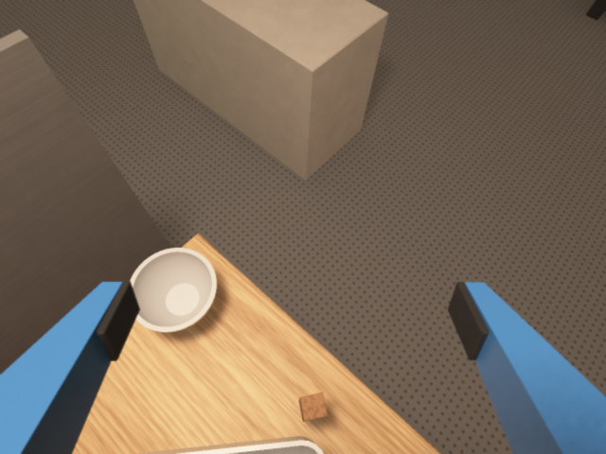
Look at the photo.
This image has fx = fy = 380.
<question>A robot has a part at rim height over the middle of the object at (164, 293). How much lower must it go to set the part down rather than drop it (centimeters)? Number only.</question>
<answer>4.2</answer>
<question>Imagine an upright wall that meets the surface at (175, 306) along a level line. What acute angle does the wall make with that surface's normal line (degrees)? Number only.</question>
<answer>0</answer>
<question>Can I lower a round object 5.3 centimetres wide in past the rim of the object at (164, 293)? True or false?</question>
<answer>True</answer>
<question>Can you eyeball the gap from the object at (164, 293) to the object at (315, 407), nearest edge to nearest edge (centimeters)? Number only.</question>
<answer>12.5</answer>
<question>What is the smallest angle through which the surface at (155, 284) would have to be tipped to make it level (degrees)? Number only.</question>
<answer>56</answer>
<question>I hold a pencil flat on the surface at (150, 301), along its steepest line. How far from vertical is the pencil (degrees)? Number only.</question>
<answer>33</answer>
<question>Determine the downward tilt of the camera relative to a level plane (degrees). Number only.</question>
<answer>63</answer>
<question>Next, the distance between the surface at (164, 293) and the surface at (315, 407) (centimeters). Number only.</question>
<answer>21.4</answer>
